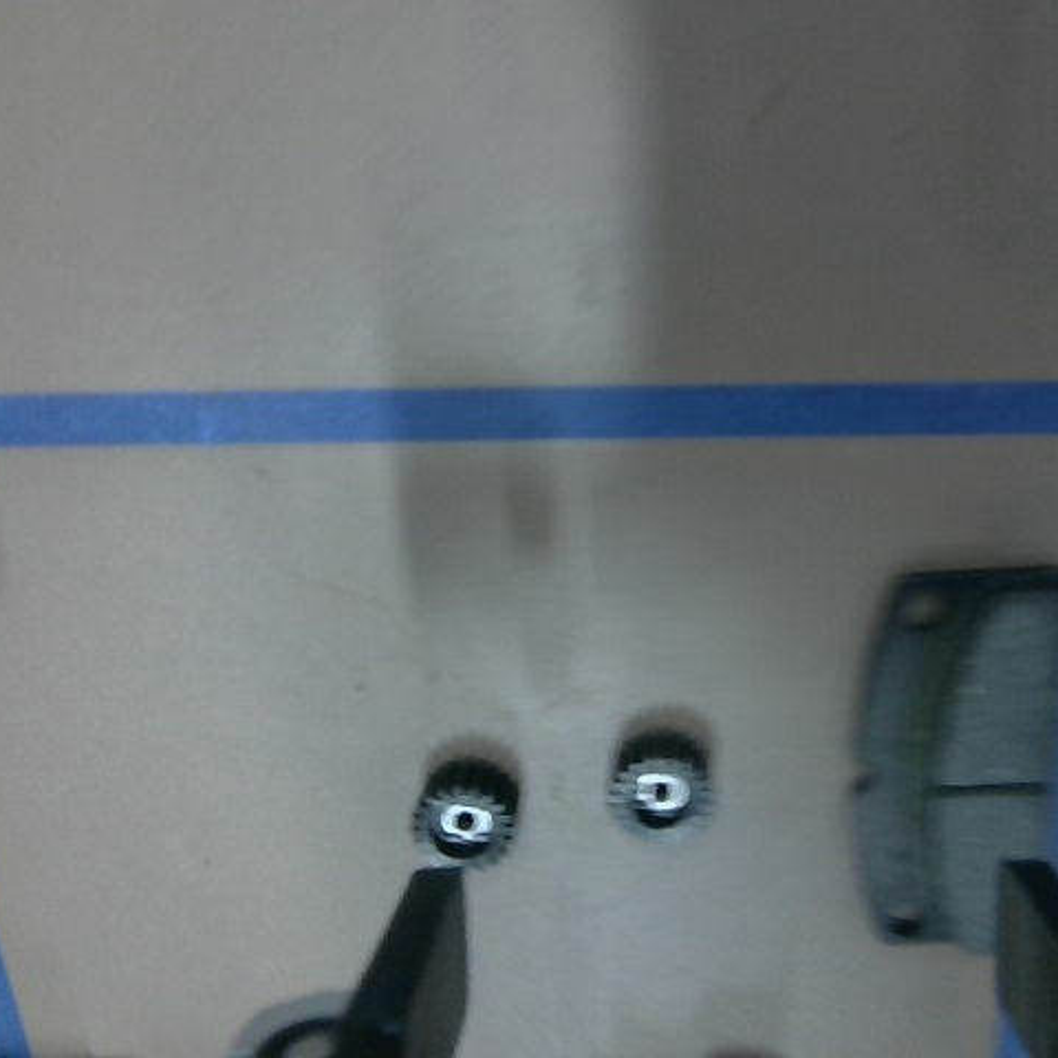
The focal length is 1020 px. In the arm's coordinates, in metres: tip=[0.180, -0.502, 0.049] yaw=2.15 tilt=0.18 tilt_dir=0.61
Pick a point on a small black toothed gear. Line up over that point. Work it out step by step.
Small black toothed gear: pixel (468, 810)
Spot straight below the gripper: (705, 720)
Error right in the image ≈ -0.051 m
Error up in the image ≈ -0.017 m
Image right, in the arm's axes = (cos(yaw), sin(yaw)) = (cos(2.15), sin(2.15)) = (-0.547, 0.837)
Image up, in the arm's axes = (-sin(yaw), cos(yaw)) = (-0.837, -0.547)
Move = error right × image right + error up × image up = -0.051 × (-0.547, 0.837) + (-0.017) × (-0.837, -0.547) = (0.042, -0.033) m
Target = tip + move = (0.180, -0.502) + (0.042, -0.033) = (0.222, -0.535) m
Length of the move = √(0.042² + (-0.033)²) = 0.053 m
Lined up before the move (within 0.02 m)? 0.053 ≥ 0.02, so no
